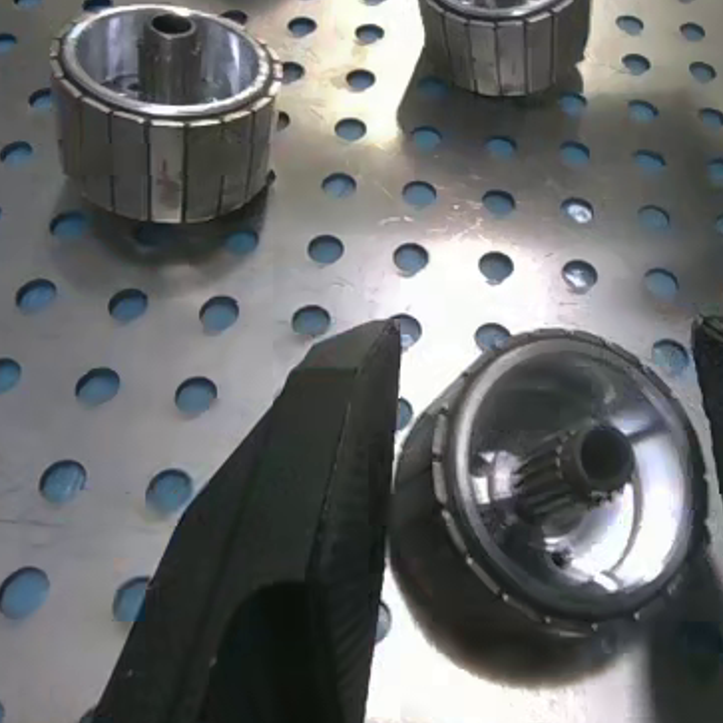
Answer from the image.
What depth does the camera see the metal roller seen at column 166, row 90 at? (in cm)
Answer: 13.1
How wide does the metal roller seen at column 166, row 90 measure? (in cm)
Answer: 3.4
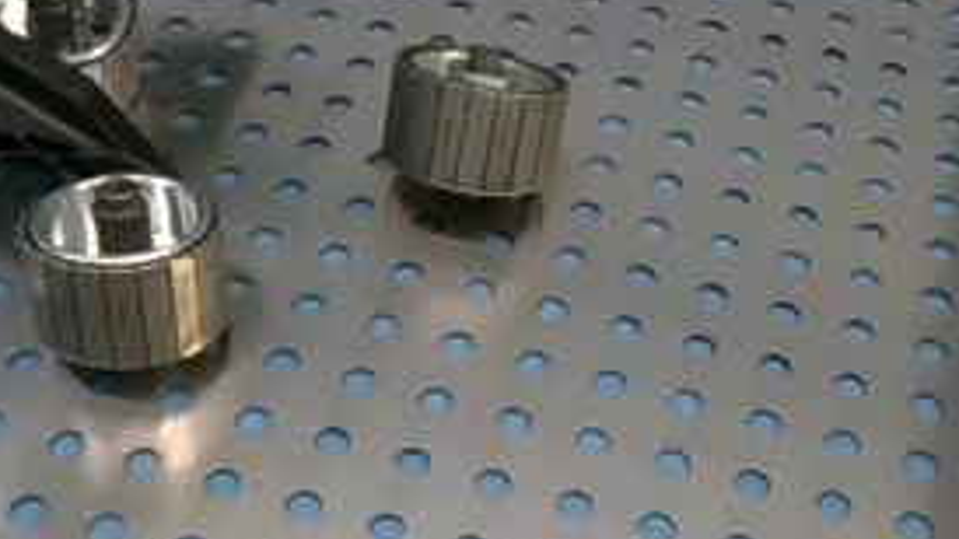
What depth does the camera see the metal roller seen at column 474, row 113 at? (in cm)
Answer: 25.2
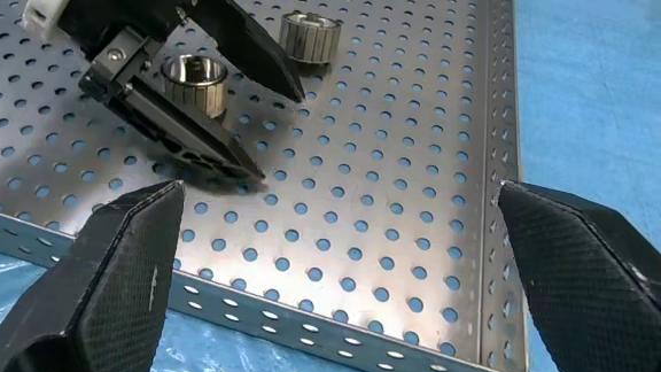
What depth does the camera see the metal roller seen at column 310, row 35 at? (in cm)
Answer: 25.2
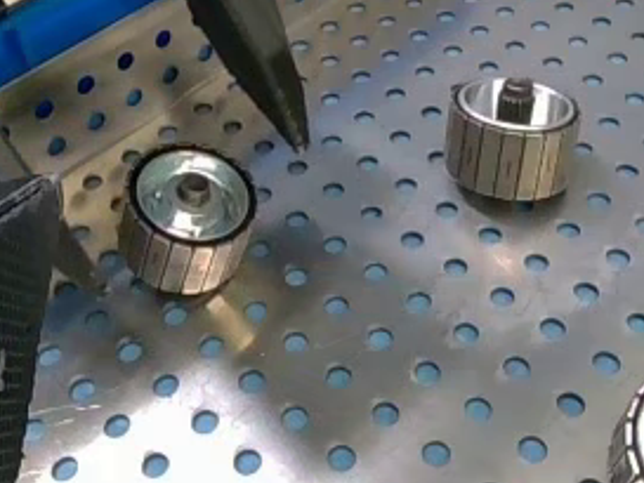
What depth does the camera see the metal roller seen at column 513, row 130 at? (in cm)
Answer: 24.0
